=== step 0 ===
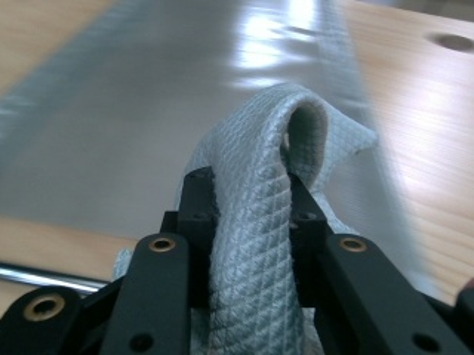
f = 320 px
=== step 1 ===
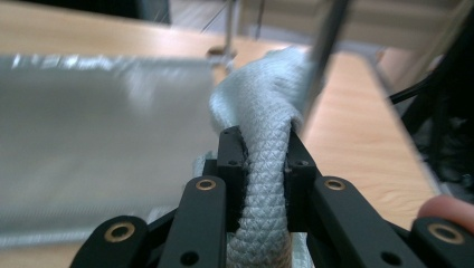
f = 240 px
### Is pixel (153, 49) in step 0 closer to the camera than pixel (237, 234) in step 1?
no

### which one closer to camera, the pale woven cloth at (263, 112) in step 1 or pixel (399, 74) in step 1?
pale woven cloth at (263, 112) in step 1

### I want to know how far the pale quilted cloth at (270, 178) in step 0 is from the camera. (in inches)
3.2

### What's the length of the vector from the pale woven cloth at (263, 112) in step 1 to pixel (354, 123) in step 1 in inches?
9.4

